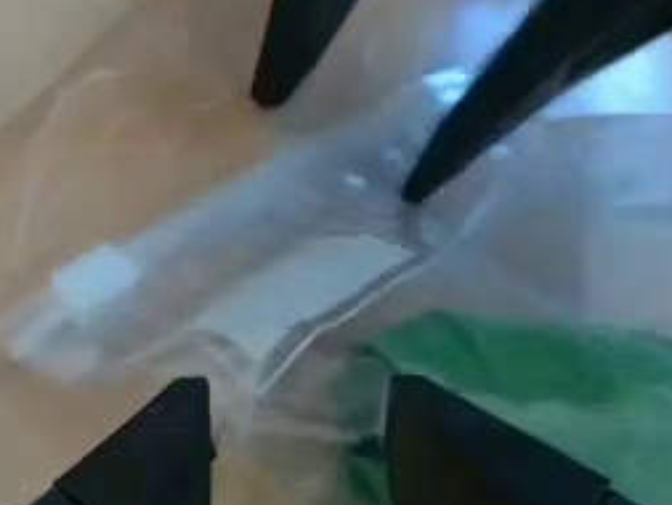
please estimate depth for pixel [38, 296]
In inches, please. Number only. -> 5.8
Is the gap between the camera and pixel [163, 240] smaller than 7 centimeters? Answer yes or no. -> No.
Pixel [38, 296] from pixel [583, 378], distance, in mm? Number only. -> 104
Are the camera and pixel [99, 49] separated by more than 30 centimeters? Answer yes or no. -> No.
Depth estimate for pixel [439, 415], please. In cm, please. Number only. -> 9.0
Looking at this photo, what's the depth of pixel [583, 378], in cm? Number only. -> 17.3
